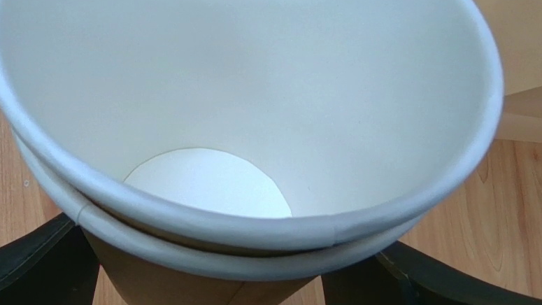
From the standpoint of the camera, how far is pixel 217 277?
6.9 centimetres

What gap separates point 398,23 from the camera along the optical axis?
105 mm

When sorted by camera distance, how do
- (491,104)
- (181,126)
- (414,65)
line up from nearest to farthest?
1. (491,104)
2. (414,65)
3. (181,126)

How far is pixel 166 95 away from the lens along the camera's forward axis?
133 millimetres

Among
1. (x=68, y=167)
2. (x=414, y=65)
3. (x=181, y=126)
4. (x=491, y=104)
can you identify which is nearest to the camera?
(x=68, y=167)

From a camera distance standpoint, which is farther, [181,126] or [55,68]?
[181,126]

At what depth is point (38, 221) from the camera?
8.75 inches

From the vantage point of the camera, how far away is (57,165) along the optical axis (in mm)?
58

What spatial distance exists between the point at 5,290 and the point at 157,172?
73 millimetres

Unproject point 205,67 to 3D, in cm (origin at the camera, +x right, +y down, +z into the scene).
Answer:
(-1.9, -2.5, 13.1)

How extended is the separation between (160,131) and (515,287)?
1.000ft

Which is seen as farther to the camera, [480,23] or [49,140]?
[480,23]

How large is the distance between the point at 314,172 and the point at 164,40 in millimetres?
57

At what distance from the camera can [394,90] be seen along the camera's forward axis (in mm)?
108

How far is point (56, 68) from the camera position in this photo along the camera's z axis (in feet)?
0.307

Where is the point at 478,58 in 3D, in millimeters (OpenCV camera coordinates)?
(37, -17, 89)

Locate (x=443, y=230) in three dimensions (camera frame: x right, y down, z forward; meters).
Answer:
(0.115, 0.053, 0.323)

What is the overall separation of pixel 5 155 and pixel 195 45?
0.155m

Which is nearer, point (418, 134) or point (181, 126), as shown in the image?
point (418, 134)

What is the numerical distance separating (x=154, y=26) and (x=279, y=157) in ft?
0.184

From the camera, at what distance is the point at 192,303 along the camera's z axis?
9.2 cm

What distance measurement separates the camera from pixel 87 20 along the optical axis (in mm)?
99

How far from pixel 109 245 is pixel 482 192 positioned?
12.60 inches
